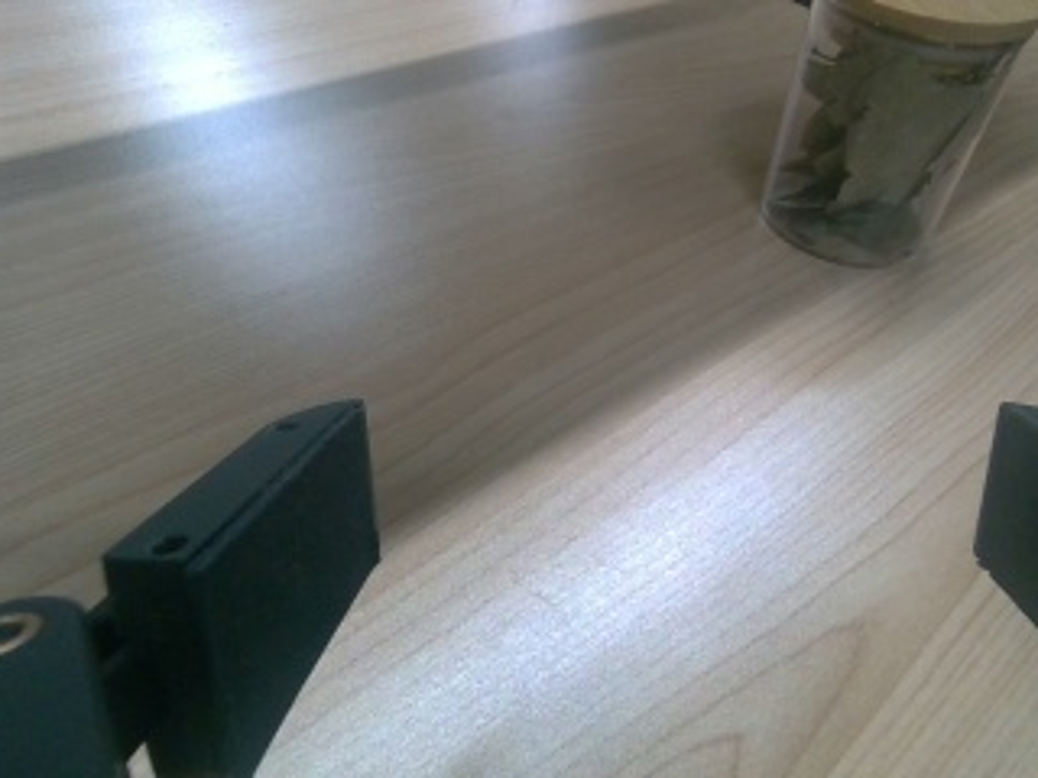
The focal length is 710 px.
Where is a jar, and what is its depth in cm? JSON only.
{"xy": [906, 63], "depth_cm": 19.5}
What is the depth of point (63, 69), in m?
0.296
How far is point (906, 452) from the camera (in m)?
0.194
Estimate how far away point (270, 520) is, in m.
0.071
